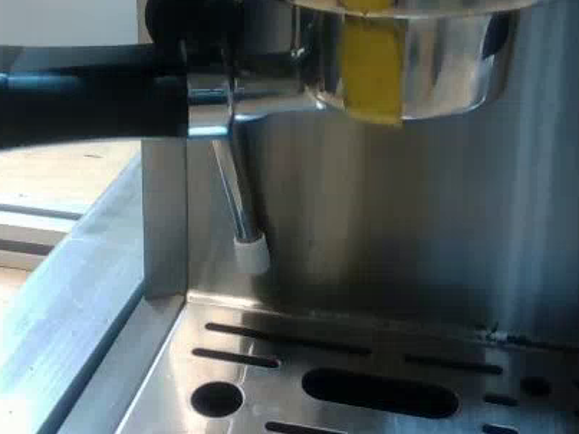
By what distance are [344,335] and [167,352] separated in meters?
0.070

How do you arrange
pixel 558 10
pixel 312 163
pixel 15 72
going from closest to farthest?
pixel 15 72
pixel 558 10
pixel 312 163

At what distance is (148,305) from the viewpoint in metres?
0.371

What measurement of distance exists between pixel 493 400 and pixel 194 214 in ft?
0.453

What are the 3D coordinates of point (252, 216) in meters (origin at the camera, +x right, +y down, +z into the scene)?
(-0.015, 0.000, 0.340)

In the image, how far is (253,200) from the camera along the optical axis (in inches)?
13.44

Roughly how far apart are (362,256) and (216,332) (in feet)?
0.217

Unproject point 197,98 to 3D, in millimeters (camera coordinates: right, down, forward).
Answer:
(-25, -32, 240)

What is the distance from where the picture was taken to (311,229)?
343 millimetres

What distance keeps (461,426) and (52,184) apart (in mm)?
359

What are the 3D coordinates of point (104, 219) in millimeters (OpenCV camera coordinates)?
(-92, 1, 432)

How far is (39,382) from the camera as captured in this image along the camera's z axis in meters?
0.331

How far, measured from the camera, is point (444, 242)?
13.08 inches

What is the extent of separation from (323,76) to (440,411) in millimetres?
138

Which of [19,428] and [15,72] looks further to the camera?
[19,428]

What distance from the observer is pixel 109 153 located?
616mm

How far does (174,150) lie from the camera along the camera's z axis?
0.342 meters

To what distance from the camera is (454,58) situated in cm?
22.2

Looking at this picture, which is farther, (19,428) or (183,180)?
(183,180)

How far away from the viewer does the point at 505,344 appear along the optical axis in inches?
13.40

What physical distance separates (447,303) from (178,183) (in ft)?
0.382

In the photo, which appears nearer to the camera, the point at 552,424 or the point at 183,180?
the point at 552,424

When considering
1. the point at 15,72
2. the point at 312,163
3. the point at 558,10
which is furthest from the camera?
the point at 312,163
